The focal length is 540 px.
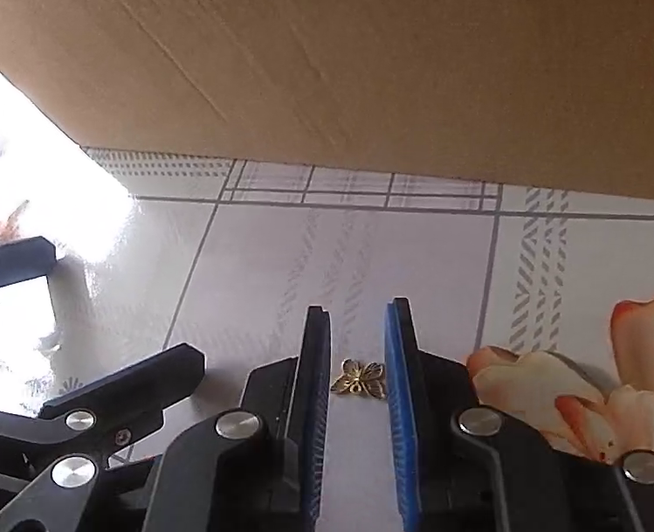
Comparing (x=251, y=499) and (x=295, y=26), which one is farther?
(x=295, y=26)

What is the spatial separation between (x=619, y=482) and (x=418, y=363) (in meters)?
0.043

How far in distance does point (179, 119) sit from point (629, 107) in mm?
144

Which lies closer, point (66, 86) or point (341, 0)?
point (341, 0)

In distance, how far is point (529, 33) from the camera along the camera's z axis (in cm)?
9.1

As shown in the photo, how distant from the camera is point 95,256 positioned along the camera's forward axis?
207 millimetres

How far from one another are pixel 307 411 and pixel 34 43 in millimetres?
160

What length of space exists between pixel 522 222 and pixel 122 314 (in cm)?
14.0

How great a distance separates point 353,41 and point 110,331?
136 millimetres

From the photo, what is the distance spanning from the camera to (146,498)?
7.4cm

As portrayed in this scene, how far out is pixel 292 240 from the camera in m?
0.172

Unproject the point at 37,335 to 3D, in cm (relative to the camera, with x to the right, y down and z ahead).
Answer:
(-12.1, 3.3, 20.1)

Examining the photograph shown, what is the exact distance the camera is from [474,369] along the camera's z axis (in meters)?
0.132

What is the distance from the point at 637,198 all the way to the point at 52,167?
26.1 centimetres

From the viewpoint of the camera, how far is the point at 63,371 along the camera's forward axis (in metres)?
0.187

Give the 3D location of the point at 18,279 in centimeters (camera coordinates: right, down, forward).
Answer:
(-13.2, 1.0, 20.3)

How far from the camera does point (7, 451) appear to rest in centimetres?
10.4

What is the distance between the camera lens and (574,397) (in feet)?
0.388

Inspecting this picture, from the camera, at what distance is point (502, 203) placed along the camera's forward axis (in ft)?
0.485

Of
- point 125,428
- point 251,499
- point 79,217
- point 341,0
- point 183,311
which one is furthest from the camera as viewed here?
point 79,217

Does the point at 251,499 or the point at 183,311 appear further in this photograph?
the point at 183,311

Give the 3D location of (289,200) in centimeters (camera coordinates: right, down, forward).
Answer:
(-1.3, -2.2, 17.9)

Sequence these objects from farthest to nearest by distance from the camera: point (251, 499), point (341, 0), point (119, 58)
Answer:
point (119, 58)
point (341, 0)
point (251, 499)
